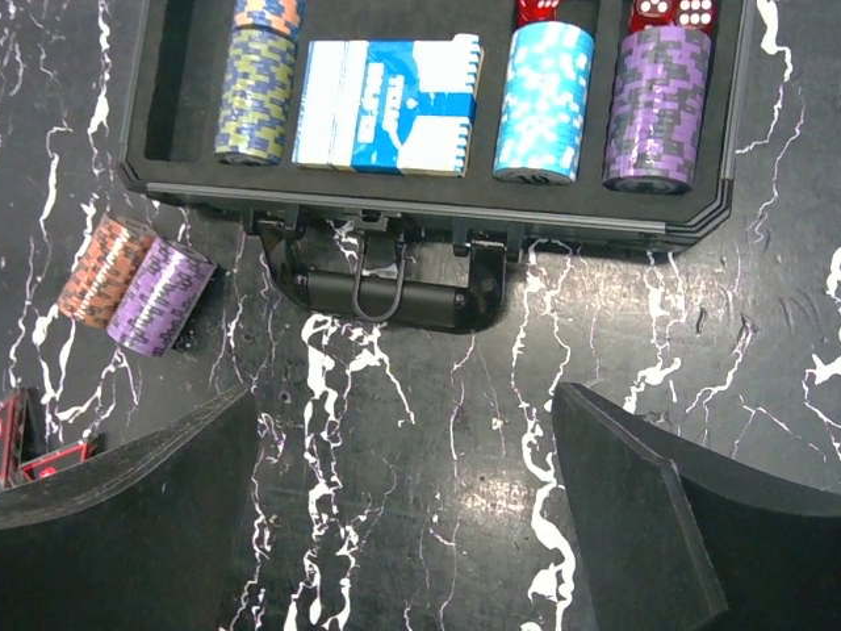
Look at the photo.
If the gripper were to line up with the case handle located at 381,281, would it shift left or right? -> Going by the photo, left.
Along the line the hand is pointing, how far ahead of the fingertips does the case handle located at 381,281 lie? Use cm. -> The case handle located at 381,281: 14.3 centimetres.
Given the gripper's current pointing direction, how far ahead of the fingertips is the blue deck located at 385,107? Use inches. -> Something like 7.2 inches.
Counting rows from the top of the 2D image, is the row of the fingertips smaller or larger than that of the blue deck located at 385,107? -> The row number is larger for the fingertips.
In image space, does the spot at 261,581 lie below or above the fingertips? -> The spot at 261,581 appears below the fingertips in the 2D image.
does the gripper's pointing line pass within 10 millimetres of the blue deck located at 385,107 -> no
